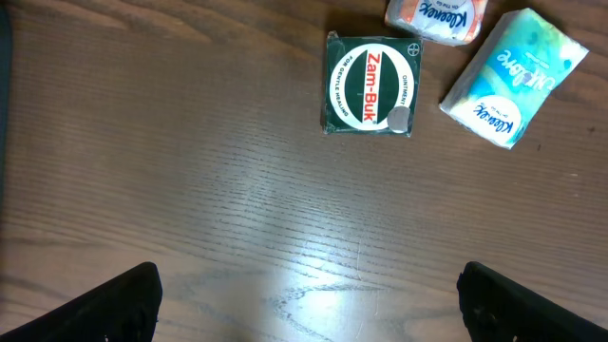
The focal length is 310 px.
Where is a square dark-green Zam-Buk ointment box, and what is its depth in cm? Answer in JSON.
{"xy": [372, 77], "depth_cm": 20.0}
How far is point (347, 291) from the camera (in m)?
0.27
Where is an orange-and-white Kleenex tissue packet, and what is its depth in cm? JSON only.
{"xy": [444, 20], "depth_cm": 18.6}
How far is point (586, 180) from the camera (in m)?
0.24
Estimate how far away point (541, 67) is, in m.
0.19
